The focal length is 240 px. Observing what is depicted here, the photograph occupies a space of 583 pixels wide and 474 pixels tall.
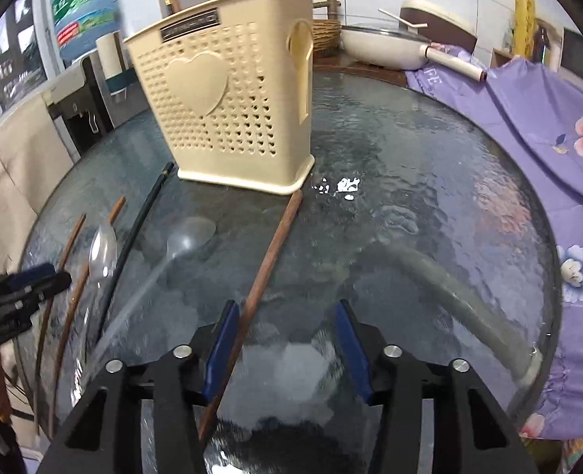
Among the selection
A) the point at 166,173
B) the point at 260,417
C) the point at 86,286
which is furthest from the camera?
the point at 166,173

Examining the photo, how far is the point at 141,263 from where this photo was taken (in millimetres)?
162

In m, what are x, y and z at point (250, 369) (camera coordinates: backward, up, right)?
(-0.114, -0.070, -0.022)

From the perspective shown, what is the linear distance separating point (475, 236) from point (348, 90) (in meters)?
0.36

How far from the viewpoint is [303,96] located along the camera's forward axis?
0.502ft

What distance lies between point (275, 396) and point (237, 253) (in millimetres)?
96

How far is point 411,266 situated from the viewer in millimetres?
148

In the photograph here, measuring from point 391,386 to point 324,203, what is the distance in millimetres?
148

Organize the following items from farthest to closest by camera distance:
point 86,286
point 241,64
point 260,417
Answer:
point 86,286, point 241,64, point 260,417

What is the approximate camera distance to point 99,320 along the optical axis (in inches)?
5.15

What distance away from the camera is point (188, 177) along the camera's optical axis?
0.22 m

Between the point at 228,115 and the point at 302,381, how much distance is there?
17.5 cm

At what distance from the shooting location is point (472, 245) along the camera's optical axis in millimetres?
153

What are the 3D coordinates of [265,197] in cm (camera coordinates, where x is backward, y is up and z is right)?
(-19.7, 3.3, -2.1)

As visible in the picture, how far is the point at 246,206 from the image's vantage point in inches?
7.58

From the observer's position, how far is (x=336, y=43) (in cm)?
61.7

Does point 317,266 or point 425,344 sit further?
point 317,266

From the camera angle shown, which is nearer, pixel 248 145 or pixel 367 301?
pixel 367 301

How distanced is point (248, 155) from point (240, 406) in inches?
6.70

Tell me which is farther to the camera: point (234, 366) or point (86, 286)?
point (86, 286)

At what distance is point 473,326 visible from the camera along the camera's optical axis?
0.376 ft

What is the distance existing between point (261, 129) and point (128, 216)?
157 mm

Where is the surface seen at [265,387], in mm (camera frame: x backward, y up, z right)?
(-107, -78, -13)
